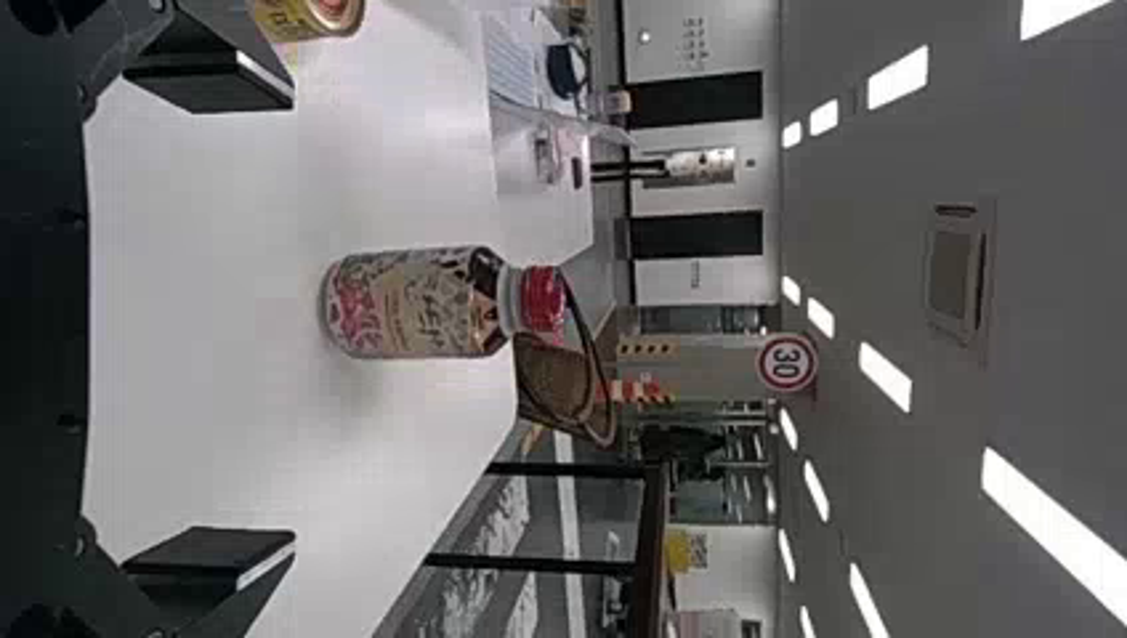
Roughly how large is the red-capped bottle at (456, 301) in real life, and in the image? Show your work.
True size ≈ 13.4 cm
Edge pixels: (323, 308), (562, 296)
Apparent size = √((562 − 323)² + (308 − 296)²) = 239 px
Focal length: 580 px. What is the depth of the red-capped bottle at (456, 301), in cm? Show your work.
Distance = focal length × true size / apparent size = 580 × 13.4 / 239 = 32.5 cm
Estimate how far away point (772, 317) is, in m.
9.054
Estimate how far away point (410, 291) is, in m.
0.313
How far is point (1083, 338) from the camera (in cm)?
250.7
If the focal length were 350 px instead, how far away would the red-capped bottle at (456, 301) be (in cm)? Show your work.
Distance = focal length × true size / apparent size = 350 × 13.4 / 239 = 19.6 cm
